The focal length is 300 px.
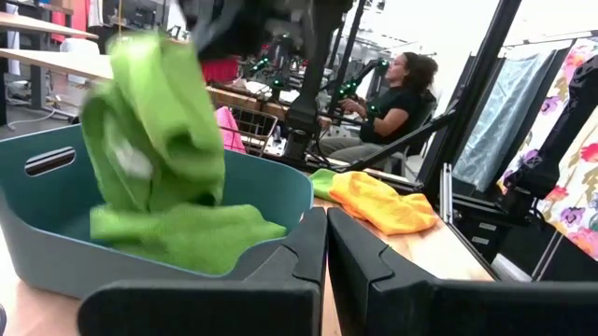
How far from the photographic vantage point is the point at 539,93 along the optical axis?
2638mm

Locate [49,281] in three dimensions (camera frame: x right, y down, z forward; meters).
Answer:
(-0.219, 0.097, 0.261)

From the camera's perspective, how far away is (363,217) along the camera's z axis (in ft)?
1.93

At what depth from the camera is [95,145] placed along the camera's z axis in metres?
0.25

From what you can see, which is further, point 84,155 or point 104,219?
point 84,155

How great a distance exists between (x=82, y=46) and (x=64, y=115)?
909 mm

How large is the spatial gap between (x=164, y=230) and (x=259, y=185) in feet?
0.52

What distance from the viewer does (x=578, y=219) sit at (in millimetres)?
2018

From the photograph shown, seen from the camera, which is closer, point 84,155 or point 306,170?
point 84,155

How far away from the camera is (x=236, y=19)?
294mm

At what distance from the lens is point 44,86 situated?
2889 mm

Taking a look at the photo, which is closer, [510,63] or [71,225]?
[71,225]

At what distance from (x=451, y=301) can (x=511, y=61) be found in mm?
4126

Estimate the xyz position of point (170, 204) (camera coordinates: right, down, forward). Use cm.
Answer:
(-11.9, 3.1, 27.4)

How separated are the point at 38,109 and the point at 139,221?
3.67 metres

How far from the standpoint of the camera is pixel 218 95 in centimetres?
177.0

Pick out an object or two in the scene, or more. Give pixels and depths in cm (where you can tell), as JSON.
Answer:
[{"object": "towel", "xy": [154, 122], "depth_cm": 22.3}, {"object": "tub", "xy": [37, 234], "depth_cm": 23.3}, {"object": "person", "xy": [397, 93]}]

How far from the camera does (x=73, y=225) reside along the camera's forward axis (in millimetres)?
347
